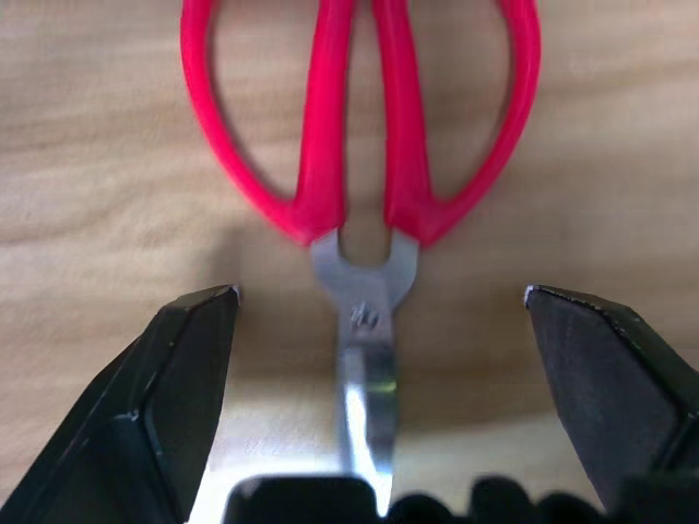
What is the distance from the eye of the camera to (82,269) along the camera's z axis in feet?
0.358

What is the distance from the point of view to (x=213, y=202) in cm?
11.1

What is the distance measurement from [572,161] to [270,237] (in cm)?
8.3

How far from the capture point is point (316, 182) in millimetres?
110

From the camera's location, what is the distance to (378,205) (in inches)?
4.39

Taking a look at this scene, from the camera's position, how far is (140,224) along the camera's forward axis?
11.1 cm

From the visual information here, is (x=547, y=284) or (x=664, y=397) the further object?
(x=547, y=284)

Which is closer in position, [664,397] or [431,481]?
[664,397]

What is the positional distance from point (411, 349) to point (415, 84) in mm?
69

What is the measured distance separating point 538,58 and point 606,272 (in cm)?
6.0

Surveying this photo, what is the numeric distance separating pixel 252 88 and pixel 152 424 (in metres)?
0.088

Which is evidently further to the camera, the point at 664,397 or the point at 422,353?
the point at 422,353

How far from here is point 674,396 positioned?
2.41 inches

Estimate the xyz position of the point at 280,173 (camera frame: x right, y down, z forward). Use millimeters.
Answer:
(-18, -24, 113)

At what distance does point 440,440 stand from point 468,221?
55 mm

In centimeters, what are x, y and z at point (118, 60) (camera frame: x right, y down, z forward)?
(-6.3, -5.6, 11.5)

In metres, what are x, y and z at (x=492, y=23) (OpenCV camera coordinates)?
(0.039, -0.067, 0.117)

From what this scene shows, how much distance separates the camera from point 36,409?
104 millimetres

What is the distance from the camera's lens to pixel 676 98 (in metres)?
0.118

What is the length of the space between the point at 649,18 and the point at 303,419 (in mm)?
144

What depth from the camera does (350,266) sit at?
4.24 inches
